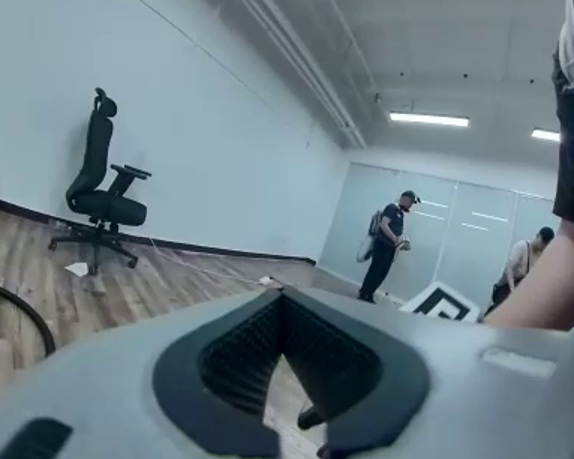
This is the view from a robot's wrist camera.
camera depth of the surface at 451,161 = 3.66 m
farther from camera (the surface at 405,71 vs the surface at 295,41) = the surface at 405,71
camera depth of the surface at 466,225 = 3.46 m
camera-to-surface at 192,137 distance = 2.15 m
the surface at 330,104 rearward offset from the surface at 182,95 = 1.39 m
